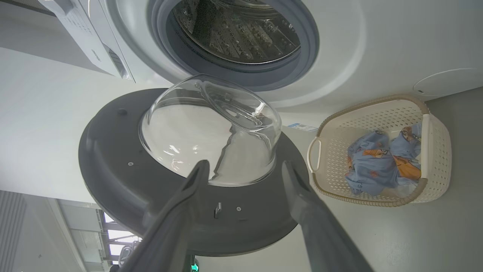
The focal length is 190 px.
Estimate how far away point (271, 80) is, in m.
0.485
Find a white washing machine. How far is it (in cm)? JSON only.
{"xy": [326, 55], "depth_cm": 34.5}
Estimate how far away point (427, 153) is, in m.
0.287
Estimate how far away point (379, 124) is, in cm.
49.1
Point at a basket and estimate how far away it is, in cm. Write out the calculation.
Pixel: (388, 113)
Edge pixels: (371, 100), (387, 206)
Apparent size = sqrt((387 - 371)**2 + (206 - 100)**2) = 107 px
Actual size ~ 23.2 cm
Distance = focal length * actual size / apparent size = 190 * 23.2 / 107 = 41.2 cm
